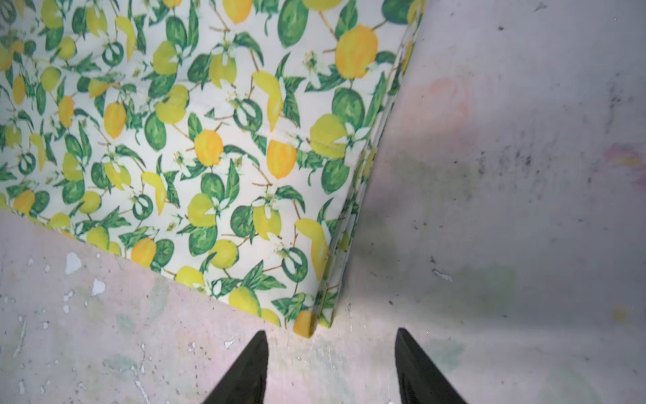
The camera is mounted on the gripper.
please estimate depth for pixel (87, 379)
It's 7.5 inches away.

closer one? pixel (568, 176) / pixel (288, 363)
Pixel (568, 176), it seems.

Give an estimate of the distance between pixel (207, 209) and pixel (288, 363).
Estimated: 4.4 inches.

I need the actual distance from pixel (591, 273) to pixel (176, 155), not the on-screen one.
Looks like 9.9 inches.

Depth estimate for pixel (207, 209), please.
Roughly 6.1 inches.

